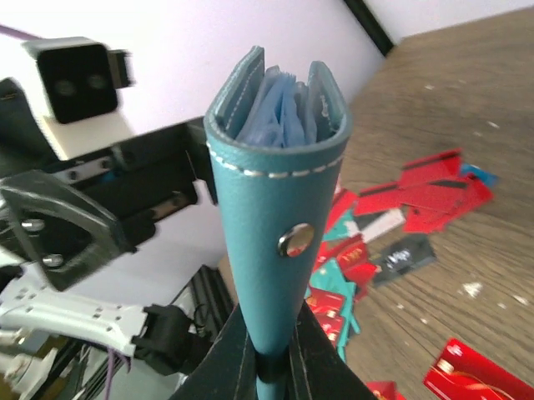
Input: Because of the red card at (438,167), which side of the frame is the safe lane, right or left? Return JSON.
Output: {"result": "left"}
Input: Treating the picture as a map oriented with south at the top, which is further south: the dark card at (410,253) or the red card at (438,167)? Return JSON.
Output: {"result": "the red card"}
